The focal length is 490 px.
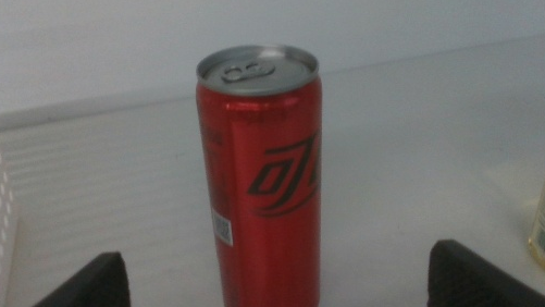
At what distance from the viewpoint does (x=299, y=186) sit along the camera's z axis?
215 millimetres

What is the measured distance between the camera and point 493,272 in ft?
0.323

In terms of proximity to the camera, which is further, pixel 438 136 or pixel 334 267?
pixel 438 136

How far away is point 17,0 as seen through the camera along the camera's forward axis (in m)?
0.475

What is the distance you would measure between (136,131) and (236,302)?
293 millimetres

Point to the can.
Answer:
(260, 196)

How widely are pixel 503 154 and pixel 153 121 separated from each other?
1.114 feet

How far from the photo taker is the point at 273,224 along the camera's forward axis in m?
0.221

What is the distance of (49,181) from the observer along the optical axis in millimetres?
427

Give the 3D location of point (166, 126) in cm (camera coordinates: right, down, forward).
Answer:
(-11.0, -2.8, 51.0)

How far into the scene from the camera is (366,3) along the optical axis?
0.578 metres

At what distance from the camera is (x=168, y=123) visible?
51.5 cm

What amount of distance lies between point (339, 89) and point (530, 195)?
25.1 centimetres

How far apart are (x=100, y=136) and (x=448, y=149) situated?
335 millimetres

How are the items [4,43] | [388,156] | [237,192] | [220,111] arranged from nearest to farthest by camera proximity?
[220,111], [237,192], [388,156], [4,43]

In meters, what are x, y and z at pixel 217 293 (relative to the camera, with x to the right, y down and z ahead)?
(-0.034, 0.086, 0.303)

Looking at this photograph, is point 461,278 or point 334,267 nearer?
point 461,278

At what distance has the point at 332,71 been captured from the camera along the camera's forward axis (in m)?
0.612
